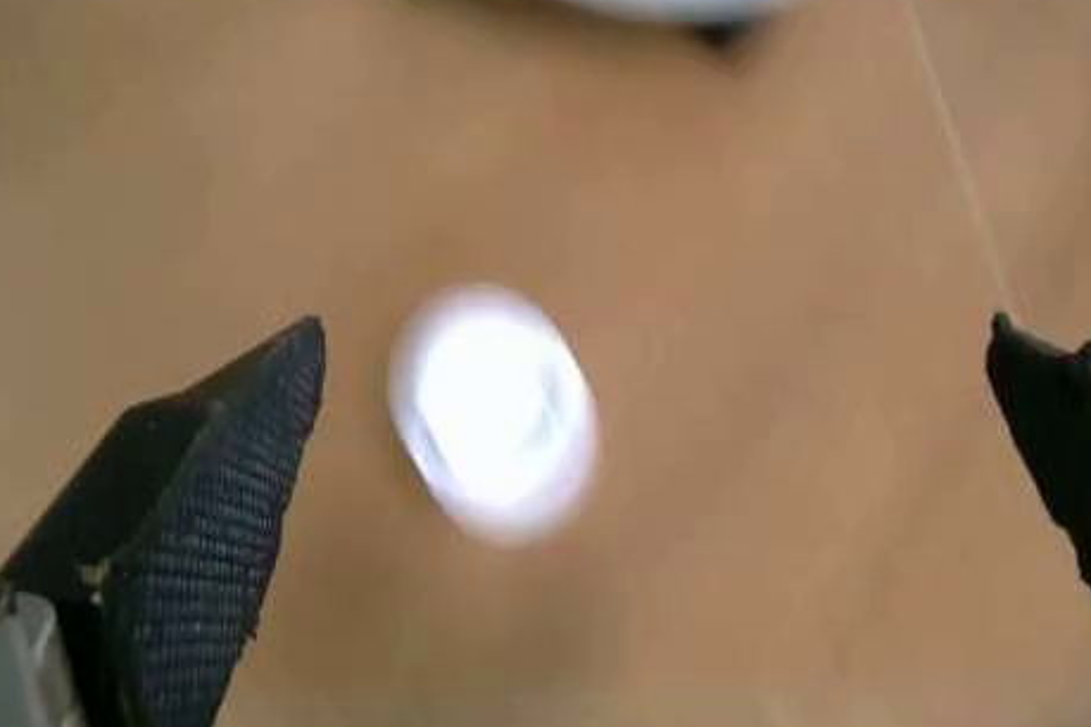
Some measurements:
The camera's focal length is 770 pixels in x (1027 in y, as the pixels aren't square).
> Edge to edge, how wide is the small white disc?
~0.094 metres.
